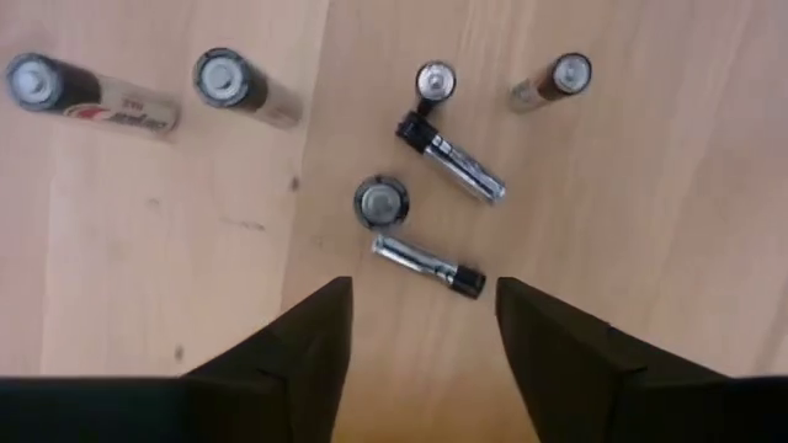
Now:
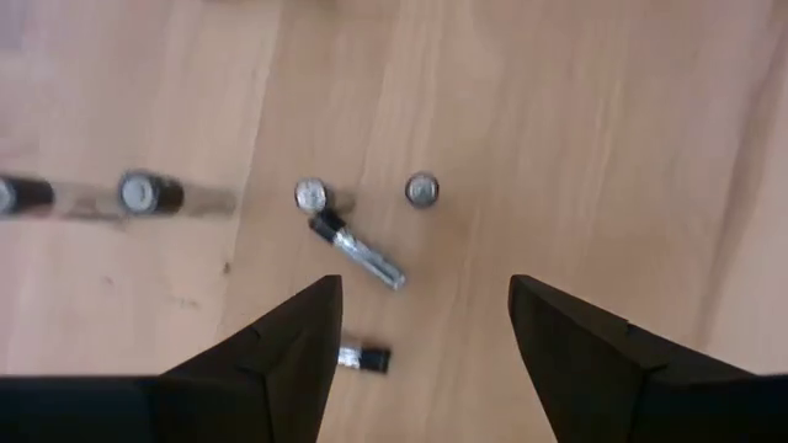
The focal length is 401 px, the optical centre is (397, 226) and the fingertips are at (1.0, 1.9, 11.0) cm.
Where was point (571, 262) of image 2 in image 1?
[682, 171]
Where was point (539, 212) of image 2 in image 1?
[651, 114]
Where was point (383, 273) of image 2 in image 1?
[481, 186]
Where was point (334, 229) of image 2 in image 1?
[426, 136]
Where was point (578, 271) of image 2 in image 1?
[688, 180]
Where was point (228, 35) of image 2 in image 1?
out of view
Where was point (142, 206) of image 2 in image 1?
[226, 94]
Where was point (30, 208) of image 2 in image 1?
[75, 103]
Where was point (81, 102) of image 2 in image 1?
out of view
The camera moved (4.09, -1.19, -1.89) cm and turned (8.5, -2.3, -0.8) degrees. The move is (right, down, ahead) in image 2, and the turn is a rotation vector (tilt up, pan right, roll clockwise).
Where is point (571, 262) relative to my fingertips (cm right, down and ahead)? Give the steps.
Match in image 1: (682, 171)
Lens distortion: small
Without the rotation = (682, 171) rotated by (-8.5, 2.3, 0.8) degrees = (705, 234)
Disparity in x = 705 - 571 = 134 px
Pixels from centre = 705 - 397 = 308 px
Depth = (focal length * move right - pixels from centre * move ahead) / disparity = (401 * 4.09 - 308 * (-1.89)) / 134 = (1640.09 - (-582.12)) / 134 = 2222.21 / 134 = 16.6 cm
Right of the camera = (x - centre x) * depth / focal length = (571 - 397) * 16.6 / 401 = 7.2 cm
Down from the camera = (y - centre y) * depth / focal length = (262 - 226) * 16.6 / 401 = 1.5 cm
From the fingertips = (right, down, depth) - fingertips = (7.2, 1.5, 16.6) - (1.0, 1.9, 11.0) = (6.2, -0.4, 5.6) cm
If I closed now, would that point be between the fingertips? no
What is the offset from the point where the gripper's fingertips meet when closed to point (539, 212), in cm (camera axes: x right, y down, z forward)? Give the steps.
Match in image 1: (651, 114)
Lens distortion: small
Without the rotation = (651, 114) rotated by (-8.5, 2.3, 0.8) degrees = (667, 178)
Disparity in x = 667 - 539 = 128 px
Pixels from centre = 667 - 397 = 270 px
Depth = (focal length * move right - pixels from centre * move ahead) / disparity = (401 * 4.09 - 270 * (-1.89)) / 128 = (1640.09 - (-510.3)) / 128 = 2150.39 / 128 = 16.8 cm
Right of the camera = (x - centre x) * depth / focal length = (539 - 397) * 16.8 / 401 = 5.9 cm
Down from the camera = (y - centre y) * depth / focal length = (212 - 226) * 16.8 / 401 = -0.6 cm
From the fingertips = (right, down, depth) - fingertips = (5.9, -0.6, 16.8) - (1.0, 1.9, 11.0) = (4.9, -2.5, 5.8) cm
If I closed now, would that point be between the fingertips? no
